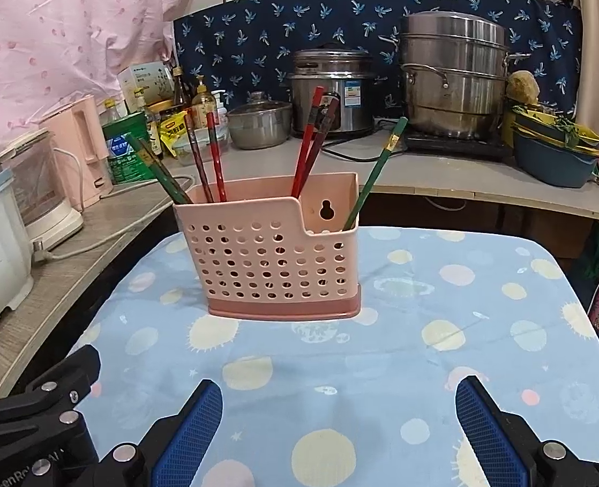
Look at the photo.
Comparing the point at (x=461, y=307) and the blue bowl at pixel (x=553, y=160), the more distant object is the blue bowl at pixel (x=553, y=160).
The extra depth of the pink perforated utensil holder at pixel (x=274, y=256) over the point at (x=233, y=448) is 3.7 inches.
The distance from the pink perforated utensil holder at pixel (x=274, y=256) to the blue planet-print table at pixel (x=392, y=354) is 6.1 inches.
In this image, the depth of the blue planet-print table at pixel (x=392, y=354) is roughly 12.1 inches.
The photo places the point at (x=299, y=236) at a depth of 12.6 inches.
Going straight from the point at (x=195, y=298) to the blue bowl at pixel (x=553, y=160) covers 29.7 inches.
